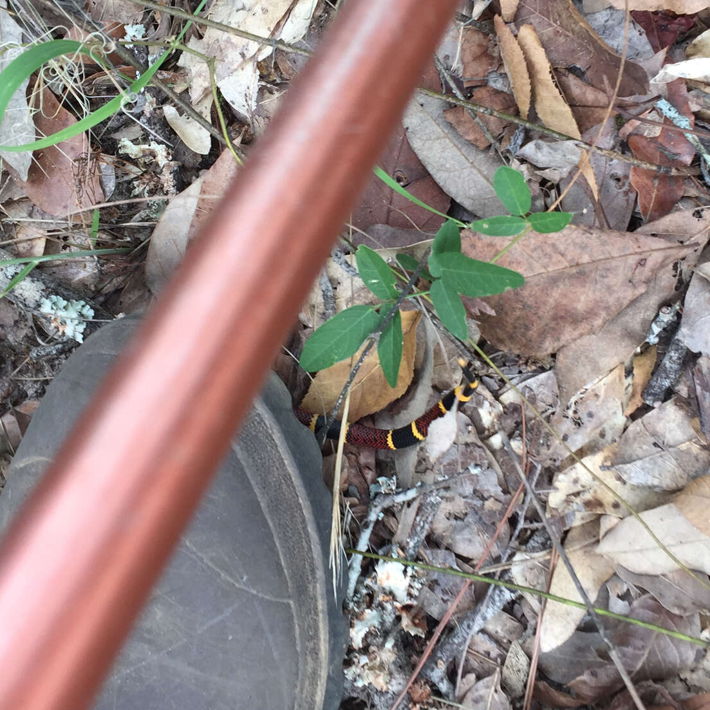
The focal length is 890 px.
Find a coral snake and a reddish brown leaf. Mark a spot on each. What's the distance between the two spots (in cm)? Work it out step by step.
Coral snake: pixel (396, 433), depth ≈ 30.7 cm
Reddish brown leaf: pixel (567, 283), depth ≈ 28.0 cm
Gap across the image ≈ 7.5 cm
Depth gap = 30.7 − 28.0 = 2.7 cm
Total distance = √(gap across the image² + depth gap²) = √(7.5² + 2.7²) = 8.0 cm
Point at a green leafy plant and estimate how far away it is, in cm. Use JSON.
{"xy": [439, 272], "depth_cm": 24.4}
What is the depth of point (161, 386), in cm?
11.0
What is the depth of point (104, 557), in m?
0.106
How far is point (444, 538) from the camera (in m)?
0.295
